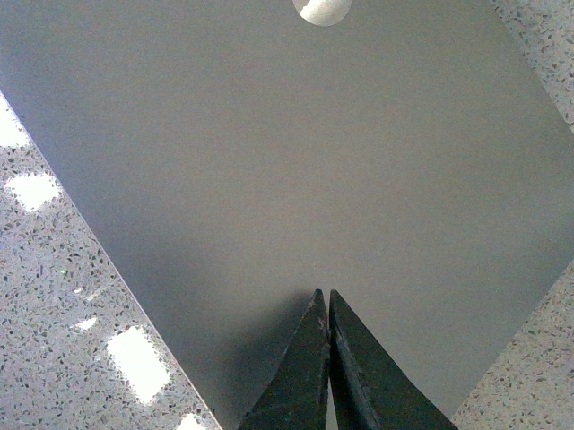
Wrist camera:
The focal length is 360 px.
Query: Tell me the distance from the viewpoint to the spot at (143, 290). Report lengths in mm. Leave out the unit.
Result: 90
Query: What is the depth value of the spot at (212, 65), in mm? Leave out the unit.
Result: 104
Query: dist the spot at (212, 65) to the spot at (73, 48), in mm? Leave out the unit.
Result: 36
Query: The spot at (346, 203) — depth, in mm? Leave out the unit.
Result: 114
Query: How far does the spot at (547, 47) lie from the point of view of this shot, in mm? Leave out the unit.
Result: 196
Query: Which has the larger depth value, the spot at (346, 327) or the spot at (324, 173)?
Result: spot at (324, 173)
